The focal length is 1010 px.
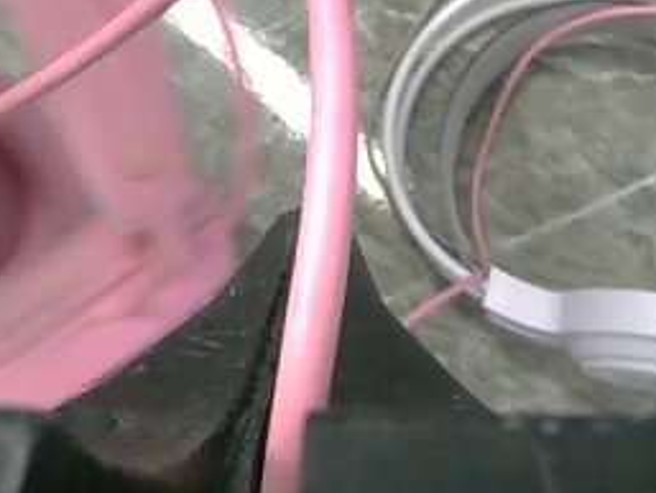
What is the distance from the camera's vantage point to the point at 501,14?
0.524 m

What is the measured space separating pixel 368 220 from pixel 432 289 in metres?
0.048

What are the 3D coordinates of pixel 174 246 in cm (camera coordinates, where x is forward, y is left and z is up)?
(30.0, 4.5, 0.1)

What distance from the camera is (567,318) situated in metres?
0.442

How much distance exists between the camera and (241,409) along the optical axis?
82 mm

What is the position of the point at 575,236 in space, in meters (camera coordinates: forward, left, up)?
(0.513, -0.126, 0.006)

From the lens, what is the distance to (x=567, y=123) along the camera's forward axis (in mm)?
520

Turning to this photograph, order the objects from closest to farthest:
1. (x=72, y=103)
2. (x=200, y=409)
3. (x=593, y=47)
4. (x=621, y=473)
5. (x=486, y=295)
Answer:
(x=621, y=473)
(x=200, y=409)
(x=72, y=103)
(x=486, y=295)
(x=593, y=47)

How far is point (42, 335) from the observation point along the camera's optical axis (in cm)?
30.9

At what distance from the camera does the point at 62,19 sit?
10.05 inches

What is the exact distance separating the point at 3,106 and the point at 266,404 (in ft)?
1.003

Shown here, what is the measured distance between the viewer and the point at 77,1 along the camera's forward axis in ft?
0.844

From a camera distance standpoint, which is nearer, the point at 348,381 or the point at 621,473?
the point at 621,473

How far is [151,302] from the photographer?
302mm

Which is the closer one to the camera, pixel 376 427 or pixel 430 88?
pixel 376 427

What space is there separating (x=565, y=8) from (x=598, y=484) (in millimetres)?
495

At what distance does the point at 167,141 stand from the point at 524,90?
287mm

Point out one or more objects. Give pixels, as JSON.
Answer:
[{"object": "pink cable", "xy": [320, 88]}]
